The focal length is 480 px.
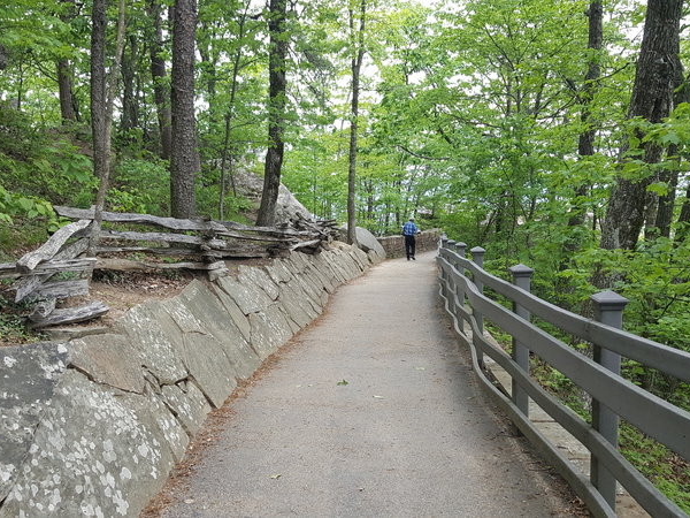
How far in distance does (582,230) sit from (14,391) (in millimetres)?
8719

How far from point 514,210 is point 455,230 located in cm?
449

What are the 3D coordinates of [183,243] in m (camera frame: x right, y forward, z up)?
(-2.31, 6.66, 0.22)

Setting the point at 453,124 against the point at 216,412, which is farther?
the point at 453,124

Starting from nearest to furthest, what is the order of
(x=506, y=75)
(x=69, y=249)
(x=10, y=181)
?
(x=69, y=249) < (x=10, y=181) < (x=506, y=75)

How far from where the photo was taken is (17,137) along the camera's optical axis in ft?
28.6

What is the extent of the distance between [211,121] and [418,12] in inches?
470

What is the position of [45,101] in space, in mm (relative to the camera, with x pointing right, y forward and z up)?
(-16750, 25633, 8775)

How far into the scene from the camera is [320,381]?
5.57 m

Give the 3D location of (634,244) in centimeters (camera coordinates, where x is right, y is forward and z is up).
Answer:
(385, 659, 19)

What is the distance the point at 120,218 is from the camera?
521 centimetres

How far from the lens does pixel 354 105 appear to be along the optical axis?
703 inches

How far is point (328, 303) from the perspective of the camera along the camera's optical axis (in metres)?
10.9

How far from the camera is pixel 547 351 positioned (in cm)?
336

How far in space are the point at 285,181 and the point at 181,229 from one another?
19.9 m

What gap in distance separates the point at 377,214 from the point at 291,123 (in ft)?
78.9

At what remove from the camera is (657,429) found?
2.10 m

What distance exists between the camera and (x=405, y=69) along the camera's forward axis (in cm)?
1962

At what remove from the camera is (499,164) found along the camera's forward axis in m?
11.0

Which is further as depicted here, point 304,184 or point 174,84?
point 304,184

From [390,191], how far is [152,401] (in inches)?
1031

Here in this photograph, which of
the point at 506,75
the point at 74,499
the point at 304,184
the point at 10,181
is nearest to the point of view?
the point at 74,499
